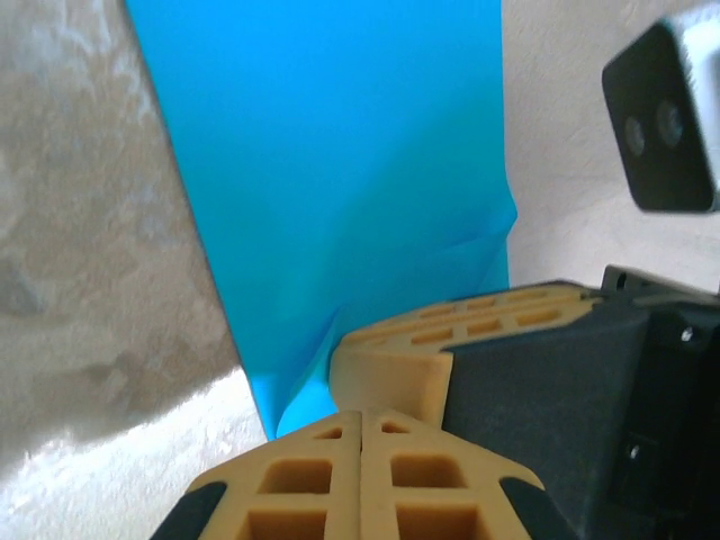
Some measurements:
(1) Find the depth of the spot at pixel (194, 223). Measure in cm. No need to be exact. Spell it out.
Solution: nine centimetres
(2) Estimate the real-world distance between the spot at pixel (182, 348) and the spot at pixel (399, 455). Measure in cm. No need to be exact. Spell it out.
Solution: five centimetres
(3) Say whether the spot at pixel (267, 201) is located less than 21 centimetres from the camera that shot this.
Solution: yes
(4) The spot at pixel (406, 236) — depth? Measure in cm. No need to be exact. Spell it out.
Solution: twelve centimetres
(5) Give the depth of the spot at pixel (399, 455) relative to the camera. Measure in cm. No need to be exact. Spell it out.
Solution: seven centimetres
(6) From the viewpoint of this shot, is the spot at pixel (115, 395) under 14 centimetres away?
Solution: yes
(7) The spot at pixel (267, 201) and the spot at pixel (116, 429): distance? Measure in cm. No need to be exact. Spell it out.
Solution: six centimetres
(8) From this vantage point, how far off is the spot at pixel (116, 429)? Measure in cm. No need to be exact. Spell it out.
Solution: nine centimetres
